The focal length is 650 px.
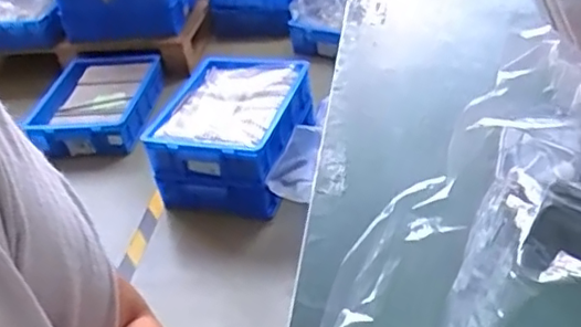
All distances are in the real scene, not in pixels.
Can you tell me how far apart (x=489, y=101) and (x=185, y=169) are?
1287mm

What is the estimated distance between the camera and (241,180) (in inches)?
59.11

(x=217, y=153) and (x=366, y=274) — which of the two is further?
(x=217, y=153)

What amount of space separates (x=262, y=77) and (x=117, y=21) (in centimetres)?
81.0

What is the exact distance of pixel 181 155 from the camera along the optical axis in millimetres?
1520

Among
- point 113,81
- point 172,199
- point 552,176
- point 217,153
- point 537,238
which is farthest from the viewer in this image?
point 113,81

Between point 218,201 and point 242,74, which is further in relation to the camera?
point 242,74

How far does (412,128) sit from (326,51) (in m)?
1.754

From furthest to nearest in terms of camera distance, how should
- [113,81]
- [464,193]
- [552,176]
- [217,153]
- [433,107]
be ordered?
[113,81]
[217,153]
[433,107]
[464,193]
[552,176]

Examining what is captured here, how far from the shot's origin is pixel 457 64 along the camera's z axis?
547 millimetres

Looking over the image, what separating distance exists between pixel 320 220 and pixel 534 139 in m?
0.149

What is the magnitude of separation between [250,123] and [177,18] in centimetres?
81.4

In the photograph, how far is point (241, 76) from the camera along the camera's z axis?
174.9 centimetres

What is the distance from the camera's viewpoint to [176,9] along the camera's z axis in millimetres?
2199

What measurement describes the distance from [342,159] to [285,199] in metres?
1.019

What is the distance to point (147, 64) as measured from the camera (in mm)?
2052

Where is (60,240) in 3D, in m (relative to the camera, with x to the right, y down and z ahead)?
(-0.099, 0.033, 0.282)

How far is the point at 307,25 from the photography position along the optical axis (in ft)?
7.370

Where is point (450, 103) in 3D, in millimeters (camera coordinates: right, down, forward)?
(122, -46, 498)

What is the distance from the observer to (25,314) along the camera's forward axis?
0.794ft

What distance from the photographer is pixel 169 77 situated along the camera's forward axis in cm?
220.2

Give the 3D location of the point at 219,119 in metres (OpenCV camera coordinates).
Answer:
(-0.175, -0.107, 1.604)

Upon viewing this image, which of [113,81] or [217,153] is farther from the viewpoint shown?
[113,81]
